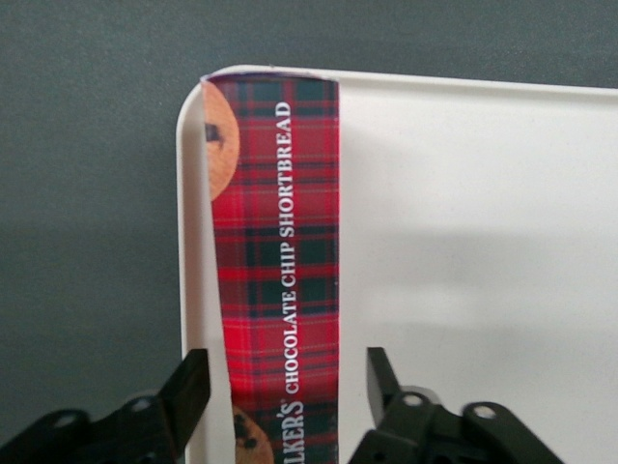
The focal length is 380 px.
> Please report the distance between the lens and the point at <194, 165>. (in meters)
0.189 meters
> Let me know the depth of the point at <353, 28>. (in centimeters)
18.0 centimeters
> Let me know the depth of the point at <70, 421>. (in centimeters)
10.1 centimeters
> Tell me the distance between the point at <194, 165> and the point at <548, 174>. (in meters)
0.185 meters
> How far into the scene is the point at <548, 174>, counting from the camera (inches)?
7.8 inches
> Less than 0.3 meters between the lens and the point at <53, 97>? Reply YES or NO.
YES
